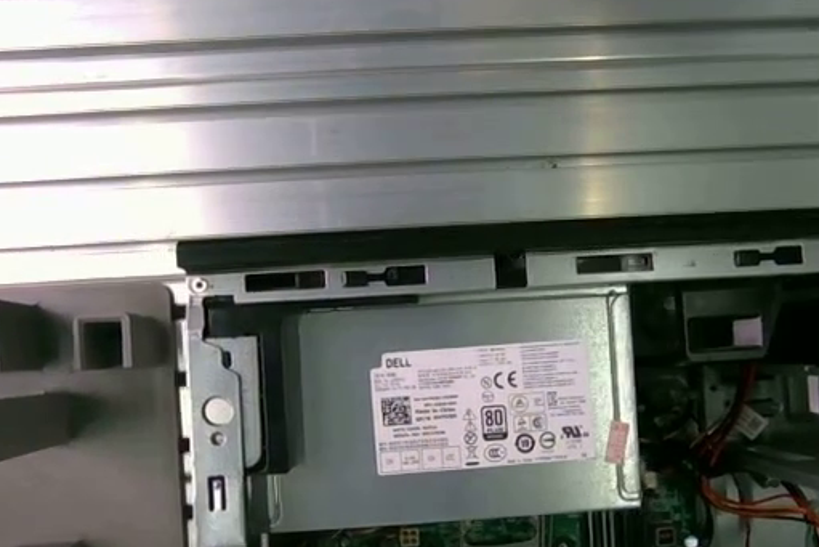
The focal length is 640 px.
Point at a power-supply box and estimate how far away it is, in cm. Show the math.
Pixel: (455, 416)
Endpoints: (295, 418), (631, 399)
Apparent size = sqrt((631 - 295)**2 + (418 - 399)**2) = 337 px
Physical size ~ 11.8 cm
Depth = focal length * physical size / apparent size = 640 * 11.8 / 337 = 22.4 cm
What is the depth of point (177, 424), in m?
0.37
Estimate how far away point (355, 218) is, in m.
0.38
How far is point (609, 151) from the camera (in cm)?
38.4
